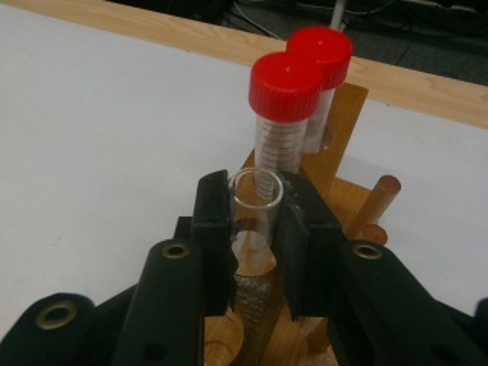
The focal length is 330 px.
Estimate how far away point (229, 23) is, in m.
1.632
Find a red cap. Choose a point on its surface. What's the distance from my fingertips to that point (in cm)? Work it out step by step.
Where the fingertips would meet: at (245, 202), depth ≈ 11.2 cm
Red cap: at (285, 73), depth ≈ 9.3 cm
Forward = object depth − fingertip depth = 9.3 − 11.2 = -1.9 cm
Right of the fingertips ≈ 1.0 cm
Down from the fingertips ≈ -3.7 cm
Straight-line distance = √(forward² + right² + down²) = √((-1.9)² + 1.0² + (-3.7)²) = 4.3 cm
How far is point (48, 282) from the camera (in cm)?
19.3
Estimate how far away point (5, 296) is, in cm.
18.8
